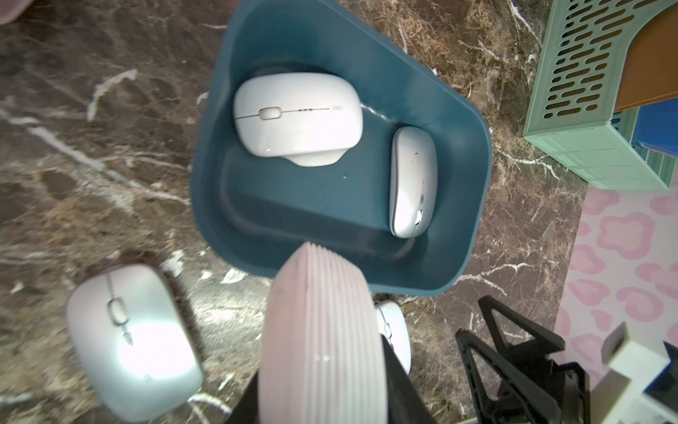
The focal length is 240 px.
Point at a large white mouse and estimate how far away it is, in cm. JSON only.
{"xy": [297, 112], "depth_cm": 18.0}
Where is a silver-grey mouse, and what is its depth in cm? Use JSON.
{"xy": [130, 339], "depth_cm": 15.5}
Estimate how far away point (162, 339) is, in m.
0.164
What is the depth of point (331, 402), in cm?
5.8
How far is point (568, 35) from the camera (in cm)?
33.5
